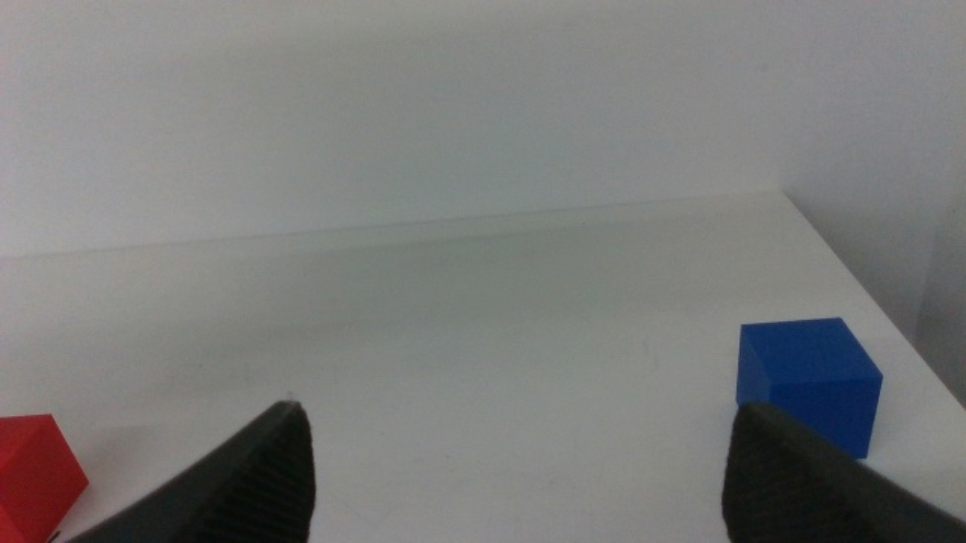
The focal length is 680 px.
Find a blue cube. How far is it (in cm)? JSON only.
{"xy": [809, 383], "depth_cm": 30.6}
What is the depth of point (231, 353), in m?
0.482
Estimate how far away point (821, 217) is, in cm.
64.4
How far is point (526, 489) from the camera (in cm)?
34.8
